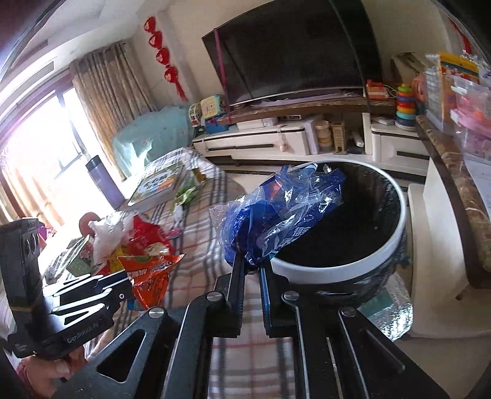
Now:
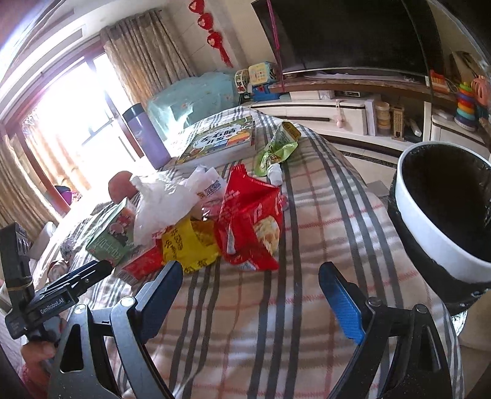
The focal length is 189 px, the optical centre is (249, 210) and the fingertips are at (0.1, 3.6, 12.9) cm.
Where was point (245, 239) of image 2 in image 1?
[137, 258]
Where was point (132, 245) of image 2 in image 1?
[94, 265]
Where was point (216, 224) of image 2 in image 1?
[131, 249]
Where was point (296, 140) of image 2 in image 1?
[201, 183]
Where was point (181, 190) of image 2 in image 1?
[117, 230]
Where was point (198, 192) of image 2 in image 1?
[128, 230]
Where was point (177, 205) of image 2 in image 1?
[115, 239]
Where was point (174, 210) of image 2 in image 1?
[114, 241]
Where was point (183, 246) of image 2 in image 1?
[119, 263]
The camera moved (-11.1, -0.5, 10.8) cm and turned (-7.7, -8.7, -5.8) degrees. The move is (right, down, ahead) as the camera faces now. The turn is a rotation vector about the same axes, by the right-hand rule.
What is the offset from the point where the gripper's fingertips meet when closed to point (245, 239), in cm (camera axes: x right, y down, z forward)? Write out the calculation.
In image 1: (137, 258)
Lens distortion: too large to triangulate
Depth by eye ≈ 12.6 cm
Right of the camera = (x - centre x) × depth / focal length = (245 - 249) × 12.6 / 189 = -0.3 cm
Down from the camera = (y - centre y) × depth / focal length = (239 - 210) × 12.6 / 189 = 1.9 cm
From the fingertips = (right, down, depth) - fingertips = (-0.3, 1.9, 12.6) - (0.1, 3.6, 12.9) = (-0.4, -1.7, -0.3) cm
Would closing now pinch that exact spot? maybe
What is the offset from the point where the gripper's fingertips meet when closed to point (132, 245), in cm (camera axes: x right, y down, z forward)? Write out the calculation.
In image 1: (94, 265)
Lens distortion: too large to triangulate
Depth by eye ≈ 19.7 cm
Right of the camera ≈ -14.4 cm
Down from the camera ≈ 4.3 cm
From the fingertips = (right, down, depth) - fingertips = (-14.4, 4.3, 19.7) - (0.1, 3.6, 12.9) = (-14.5, 0.7, 6.8) cm
Would closing now pinch that exact spot? no
